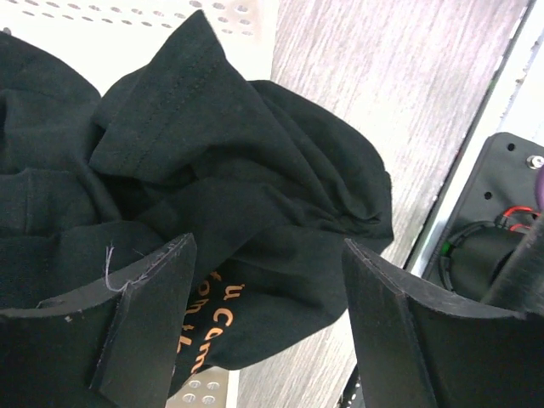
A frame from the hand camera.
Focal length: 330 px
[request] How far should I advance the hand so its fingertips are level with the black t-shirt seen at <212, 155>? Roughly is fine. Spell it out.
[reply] Four centimetres
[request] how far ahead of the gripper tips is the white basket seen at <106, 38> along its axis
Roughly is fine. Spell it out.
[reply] Eighteen centimetres
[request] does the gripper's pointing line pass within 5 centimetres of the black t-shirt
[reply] Yes
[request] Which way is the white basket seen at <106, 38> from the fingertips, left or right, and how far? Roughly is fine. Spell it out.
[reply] Left thirteen centimetres
